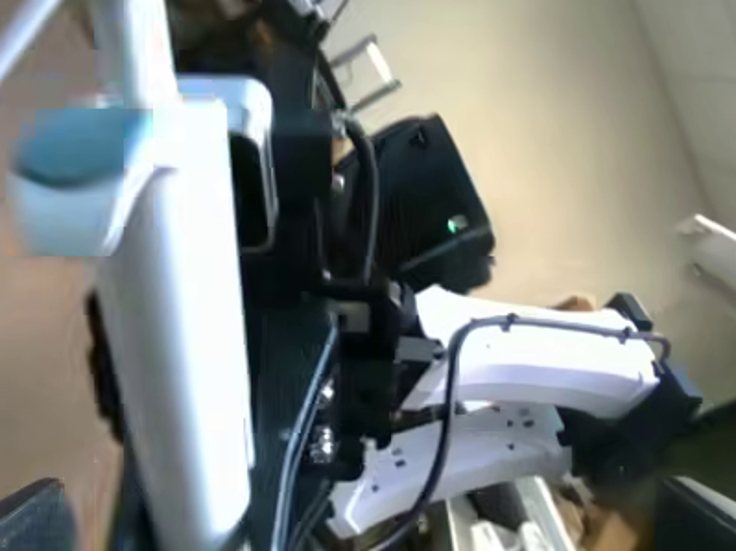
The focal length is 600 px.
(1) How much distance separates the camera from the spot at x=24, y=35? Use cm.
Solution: Approximately 54.4 centimetres.
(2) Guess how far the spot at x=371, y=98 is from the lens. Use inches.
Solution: Approximately 134.1 inches.
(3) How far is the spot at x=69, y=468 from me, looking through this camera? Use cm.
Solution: Approximately 46.9 centimetres.
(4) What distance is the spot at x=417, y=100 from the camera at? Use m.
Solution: Approximately 3.715 metres.
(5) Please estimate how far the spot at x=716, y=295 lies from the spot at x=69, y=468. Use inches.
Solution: Approximately 131.3 inches.
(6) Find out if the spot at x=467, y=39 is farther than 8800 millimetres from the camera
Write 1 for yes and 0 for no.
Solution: 0
